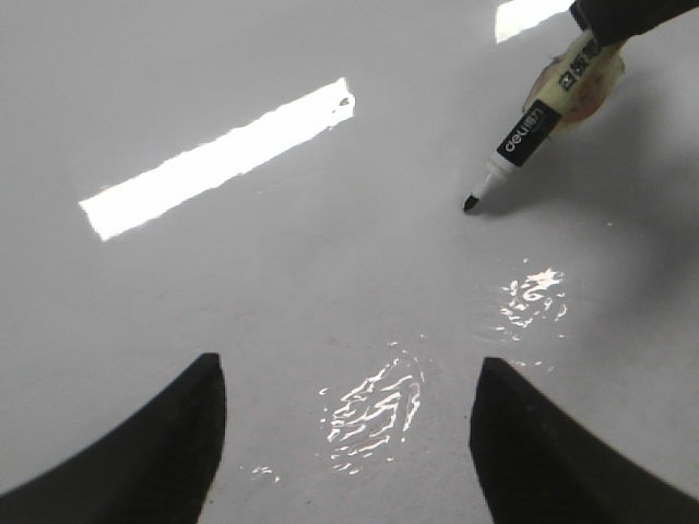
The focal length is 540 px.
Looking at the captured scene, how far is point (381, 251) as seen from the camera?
0.755 feet

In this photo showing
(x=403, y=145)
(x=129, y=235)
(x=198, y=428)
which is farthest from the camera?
(x=403, y=145)

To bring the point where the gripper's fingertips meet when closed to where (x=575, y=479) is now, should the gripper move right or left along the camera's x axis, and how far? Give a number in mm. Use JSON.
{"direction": "right", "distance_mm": 30}

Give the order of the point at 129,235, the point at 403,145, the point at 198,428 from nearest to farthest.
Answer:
the point at 198,428, the point at 129,235, the point at 403,145

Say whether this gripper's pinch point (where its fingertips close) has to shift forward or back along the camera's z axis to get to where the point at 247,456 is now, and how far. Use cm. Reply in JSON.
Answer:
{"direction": "forward", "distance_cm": 7.7}

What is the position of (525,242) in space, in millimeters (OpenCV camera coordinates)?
(81, 1, 248)

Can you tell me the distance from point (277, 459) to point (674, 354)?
18.2 cm

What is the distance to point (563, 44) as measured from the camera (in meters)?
0.299

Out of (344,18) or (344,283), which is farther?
(344,18)

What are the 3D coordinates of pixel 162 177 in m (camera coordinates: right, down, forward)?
(-0.076, -0.025, 0.219)

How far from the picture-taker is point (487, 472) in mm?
103

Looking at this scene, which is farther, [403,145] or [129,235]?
[403,145]

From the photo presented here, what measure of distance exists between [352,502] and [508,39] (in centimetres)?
23.8

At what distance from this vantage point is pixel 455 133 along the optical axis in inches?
10.23

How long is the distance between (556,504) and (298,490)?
139 mm

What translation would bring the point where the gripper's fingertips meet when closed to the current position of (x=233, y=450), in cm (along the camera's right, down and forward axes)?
(-4.1, 4.2, 7.7)

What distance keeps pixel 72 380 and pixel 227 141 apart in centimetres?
11.0

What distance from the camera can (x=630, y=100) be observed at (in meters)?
0.298

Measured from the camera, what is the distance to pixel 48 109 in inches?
8.45

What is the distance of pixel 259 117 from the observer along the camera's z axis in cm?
23.9

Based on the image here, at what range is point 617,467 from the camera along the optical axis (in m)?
0.075

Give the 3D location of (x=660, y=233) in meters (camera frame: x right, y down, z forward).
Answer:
(0.153, -0.004, 0.268)

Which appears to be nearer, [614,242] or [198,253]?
[198,253]

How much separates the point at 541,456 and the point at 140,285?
0.535 ft

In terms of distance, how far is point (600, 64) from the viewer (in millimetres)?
217

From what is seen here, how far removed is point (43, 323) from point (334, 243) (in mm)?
111

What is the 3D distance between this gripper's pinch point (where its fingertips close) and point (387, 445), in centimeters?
10.1
